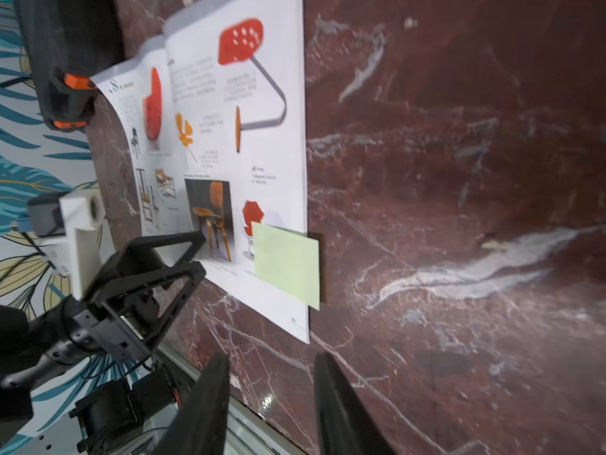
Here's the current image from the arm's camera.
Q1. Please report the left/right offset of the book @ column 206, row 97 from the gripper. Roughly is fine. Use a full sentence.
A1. The left/right displacement of the book @ column 206, row 97 relative to the tool tip is 6 cm to the left.

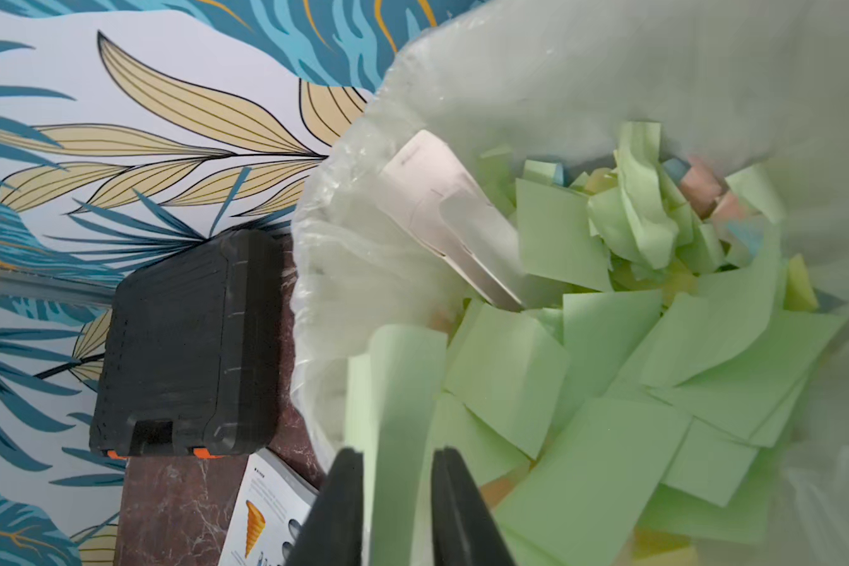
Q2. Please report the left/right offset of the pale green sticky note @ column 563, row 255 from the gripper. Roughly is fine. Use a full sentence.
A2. The left/right displacement of the pale green sticky note @ column 563, row 255 relative to the tool tip is 9 cm to the right.

